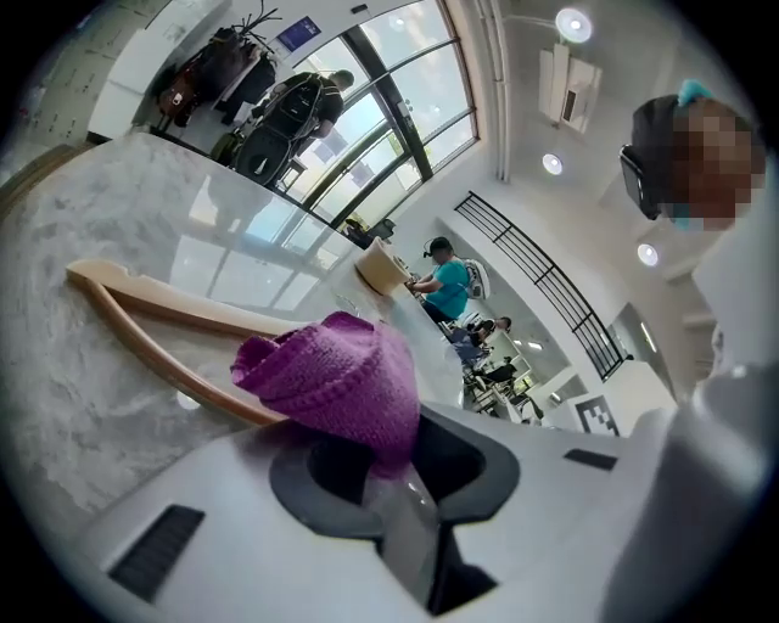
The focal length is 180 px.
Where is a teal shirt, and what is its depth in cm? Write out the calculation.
Pixel: (450, 299)
Opposite edges: (443, 311), (457, 261)
Span in pixels = sqrt((457 - 443)**2 + (311 - 261)**2) = 52 px
Real span ~ 52.8 cm
Depth = focal length * real span / span in pixels = 180 * 52.8 / 52 = 182.8 cm
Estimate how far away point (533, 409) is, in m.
2.714
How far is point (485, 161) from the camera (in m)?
3.813
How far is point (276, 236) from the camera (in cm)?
26.7
